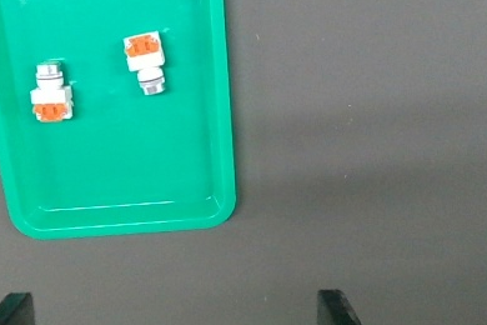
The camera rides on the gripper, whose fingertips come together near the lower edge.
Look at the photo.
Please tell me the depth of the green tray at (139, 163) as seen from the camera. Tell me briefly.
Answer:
Maybe 57.1 centimeters.
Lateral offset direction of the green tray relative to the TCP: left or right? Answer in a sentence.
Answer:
That's left.
